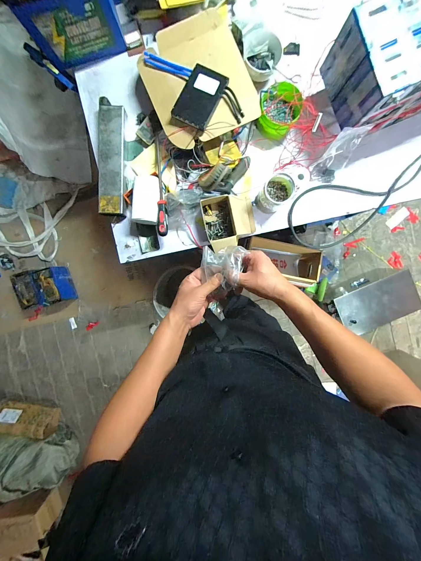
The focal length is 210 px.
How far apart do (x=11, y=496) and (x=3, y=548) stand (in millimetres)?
602

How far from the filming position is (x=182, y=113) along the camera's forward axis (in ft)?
1.881

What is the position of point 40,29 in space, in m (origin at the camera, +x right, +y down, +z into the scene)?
(-0.447, -0.661, 0.556)

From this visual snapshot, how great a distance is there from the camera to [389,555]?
14.7 centimetres

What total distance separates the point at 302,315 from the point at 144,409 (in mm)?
314

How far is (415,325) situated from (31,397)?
2.692m

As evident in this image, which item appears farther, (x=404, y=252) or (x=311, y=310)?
(x=404, y=252)

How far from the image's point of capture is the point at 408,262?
1.396m

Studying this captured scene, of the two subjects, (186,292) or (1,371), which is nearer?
(186,292)

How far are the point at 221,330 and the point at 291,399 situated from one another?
8.97 inches

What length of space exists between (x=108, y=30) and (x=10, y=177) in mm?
1193

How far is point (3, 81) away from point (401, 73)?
68.79 inches

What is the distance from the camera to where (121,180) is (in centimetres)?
65.2

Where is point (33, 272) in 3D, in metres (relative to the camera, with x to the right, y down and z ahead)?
(-1.062, -0.050, 1.264)

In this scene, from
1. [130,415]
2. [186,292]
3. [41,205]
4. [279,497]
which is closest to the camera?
[279,497]

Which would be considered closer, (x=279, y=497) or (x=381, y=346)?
(x=279, y=497)

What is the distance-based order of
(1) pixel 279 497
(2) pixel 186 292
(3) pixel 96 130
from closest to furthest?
1. (1) pixel 279 497
2. (2) pixel 186 292
3. (3) pixel 96 130

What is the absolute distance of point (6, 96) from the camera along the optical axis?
1121mm

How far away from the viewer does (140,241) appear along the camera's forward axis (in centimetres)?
69.9

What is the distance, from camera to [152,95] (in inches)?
23.48

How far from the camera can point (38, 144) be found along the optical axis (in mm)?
1230

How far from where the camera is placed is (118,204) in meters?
0.664

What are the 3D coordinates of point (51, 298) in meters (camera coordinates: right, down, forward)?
(-0.993, 0.112, 1.321)
